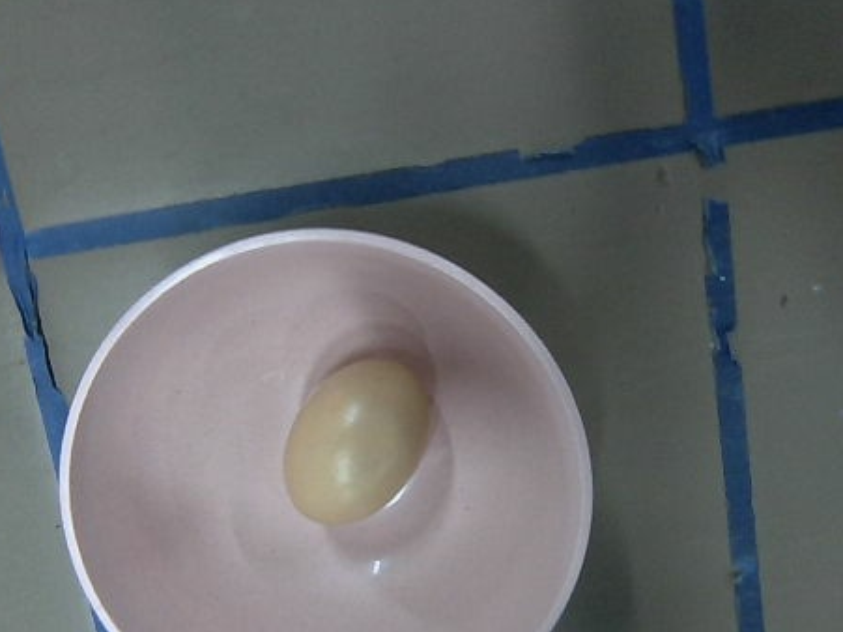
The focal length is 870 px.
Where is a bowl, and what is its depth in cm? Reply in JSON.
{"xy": [363, 631], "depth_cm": 29.7}
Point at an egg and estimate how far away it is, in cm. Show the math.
Pixel: (359, 432)
Edges: (307, 516), (406, 367)
Size in the image = √((406 - 307)² + (516 - 367)²) = 179 px
Real size ≈ 5.9 cm
Distance from the camera = focal length · real size / size in the image = 870 · 5.9 / 179 = 28.7 cm
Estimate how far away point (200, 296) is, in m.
0.254
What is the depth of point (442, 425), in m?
0.305
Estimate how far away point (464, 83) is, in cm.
28.6
